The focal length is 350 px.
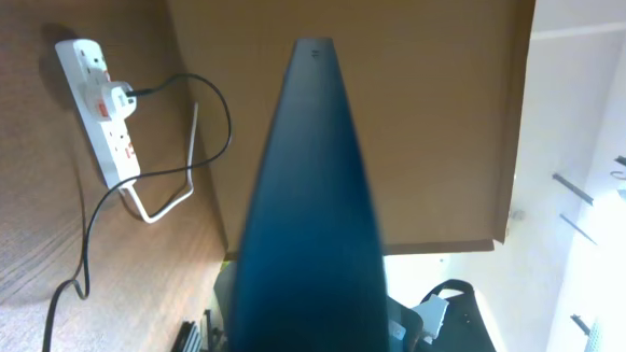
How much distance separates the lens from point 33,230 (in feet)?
1.243

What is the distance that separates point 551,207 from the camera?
8.622 ft

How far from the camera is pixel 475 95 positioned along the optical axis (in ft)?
2.708

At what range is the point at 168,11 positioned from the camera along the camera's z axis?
0.786 m

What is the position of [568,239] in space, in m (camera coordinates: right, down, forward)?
(2.013, 0.502, 2.713)

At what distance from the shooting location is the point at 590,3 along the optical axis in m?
1.896

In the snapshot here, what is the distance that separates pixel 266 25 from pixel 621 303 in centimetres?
276.8

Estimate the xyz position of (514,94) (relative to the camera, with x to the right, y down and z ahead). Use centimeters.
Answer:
(46.8, -19.0, 80.8)

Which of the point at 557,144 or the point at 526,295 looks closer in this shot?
the point at 557,144

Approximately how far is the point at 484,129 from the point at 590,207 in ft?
7.446

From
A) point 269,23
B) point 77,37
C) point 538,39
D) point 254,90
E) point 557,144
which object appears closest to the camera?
point 77,37

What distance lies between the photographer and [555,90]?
7.499ft

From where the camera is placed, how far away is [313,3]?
0.773 metres

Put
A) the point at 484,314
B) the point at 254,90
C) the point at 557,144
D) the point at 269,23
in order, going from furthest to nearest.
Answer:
the point at 557,144 > the point at 254,90 > the point at 269,23 > the point at 484,314

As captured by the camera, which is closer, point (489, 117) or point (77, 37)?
point (77, 37)

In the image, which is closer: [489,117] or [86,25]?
[86,25]

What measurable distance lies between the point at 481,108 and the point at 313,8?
1.502 ft

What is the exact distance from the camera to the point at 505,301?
117.63 inches

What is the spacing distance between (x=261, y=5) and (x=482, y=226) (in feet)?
2.650

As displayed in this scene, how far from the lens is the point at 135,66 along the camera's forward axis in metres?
0.622

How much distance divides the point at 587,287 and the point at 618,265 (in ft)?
1.558

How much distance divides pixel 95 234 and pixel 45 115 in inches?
6.47

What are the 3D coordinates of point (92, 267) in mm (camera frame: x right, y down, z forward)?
(-294, 122, 462)
